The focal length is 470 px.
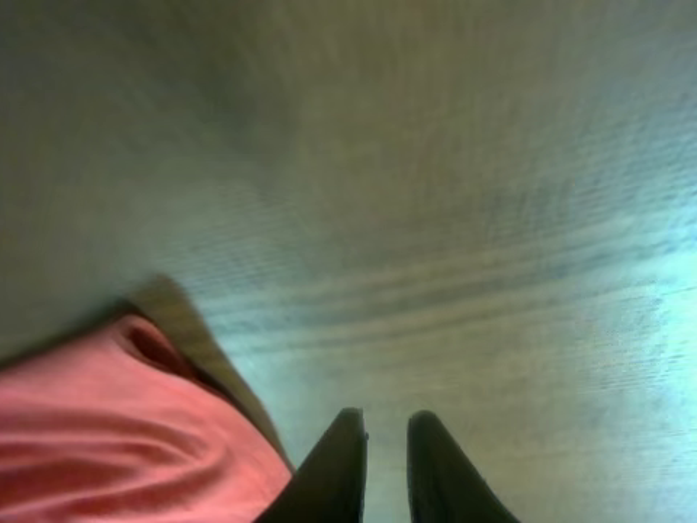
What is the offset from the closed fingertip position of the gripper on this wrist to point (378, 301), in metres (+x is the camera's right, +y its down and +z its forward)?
(0.004, -0.020, 0.074)

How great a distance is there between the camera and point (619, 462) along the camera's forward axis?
18.4 centimetres

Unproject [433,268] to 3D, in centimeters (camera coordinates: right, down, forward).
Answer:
(2.9, 0.2, 15.6)

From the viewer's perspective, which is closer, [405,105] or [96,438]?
[405,105]

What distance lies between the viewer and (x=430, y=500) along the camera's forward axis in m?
0.06

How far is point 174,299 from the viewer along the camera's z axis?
7.46 inches

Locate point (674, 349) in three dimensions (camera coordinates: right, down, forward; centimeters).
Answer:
(11.1, 3.0, 15.1)

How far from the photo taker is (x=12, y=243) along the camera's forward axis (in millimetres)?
193

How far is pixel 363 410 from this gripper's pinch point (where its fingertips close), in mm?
108

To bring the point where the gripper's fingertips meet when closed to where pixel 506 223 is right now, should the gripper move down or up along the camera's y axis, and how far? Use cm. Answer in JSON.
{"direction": "up", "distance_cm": 4.6}

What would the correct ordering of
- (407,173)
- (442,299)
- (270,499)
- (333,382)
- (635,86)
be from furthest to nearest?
(270,499) → (333,382) → (442,299) → (407,173) → (635,86)

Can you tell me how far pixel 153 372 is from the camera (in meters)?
0.21

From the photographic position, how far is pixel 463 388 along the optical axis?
181 millimetres

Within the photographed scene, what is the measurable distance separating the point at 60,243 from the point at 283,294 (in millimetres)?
89

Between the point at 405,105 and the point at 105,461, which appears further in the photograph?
the point at 105,461

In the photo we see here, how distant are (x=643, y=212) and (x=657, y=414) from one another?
0.281ft

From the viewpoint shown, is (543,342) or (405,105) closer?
(405,105)

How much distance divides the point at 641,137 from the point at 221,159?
0.12m

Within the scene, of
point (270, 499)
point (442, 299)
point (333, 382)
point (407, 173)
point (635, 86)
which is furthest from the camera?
point (270, 499)

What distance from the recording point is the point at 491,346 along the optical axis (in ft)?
0.55

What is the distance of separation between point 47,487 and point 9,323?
117mm

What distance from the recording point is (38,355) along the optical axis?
0.23 m

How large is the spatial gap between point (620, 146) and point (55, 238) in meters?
0.20

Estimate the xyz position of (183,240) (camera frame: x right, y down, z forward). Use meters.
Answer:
(-0.058, -0.008, 0.173)

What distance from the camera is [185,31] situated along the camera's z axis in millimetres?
135

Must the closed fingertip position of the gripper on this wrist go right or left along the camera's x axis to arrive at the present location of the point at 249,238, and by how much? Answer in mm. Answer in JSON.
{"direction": "left", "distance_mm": 41}
